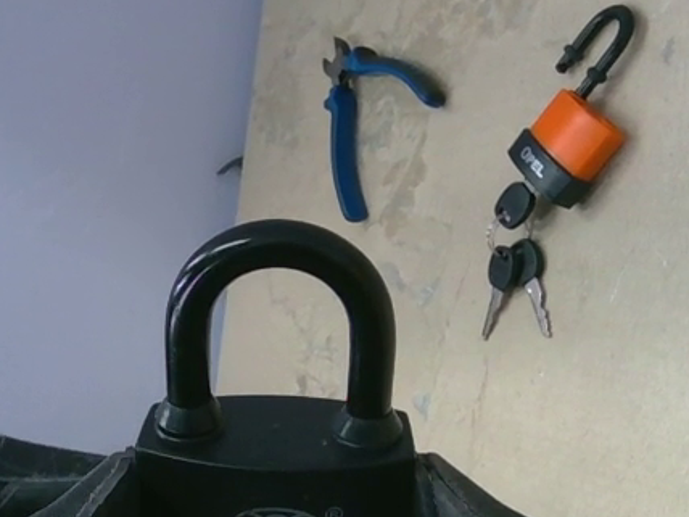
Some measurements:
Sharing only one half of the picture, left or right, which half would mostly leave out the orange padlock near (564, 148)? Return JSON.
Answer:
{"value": "left"}
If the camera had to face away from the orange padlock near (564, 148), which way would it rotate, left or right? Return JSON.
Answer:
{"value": "left"}
